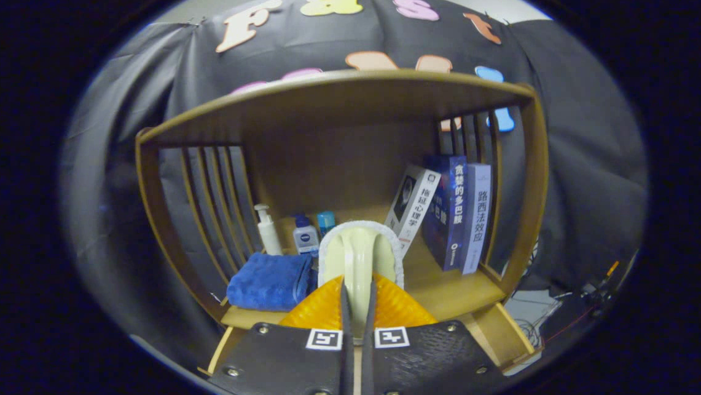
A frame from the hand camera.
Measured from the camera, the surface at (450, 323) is 61 millimeters away.
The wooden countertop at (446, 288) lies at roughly 315 millimeters from the camera.
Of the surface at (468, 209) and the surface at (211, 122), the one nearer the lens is the surface at (211, 122).
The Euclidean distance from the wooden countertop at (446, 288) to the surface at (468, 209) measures 178 millimeters.
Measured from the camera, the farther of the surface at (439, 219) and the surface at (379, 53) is the surface at (379, 53).
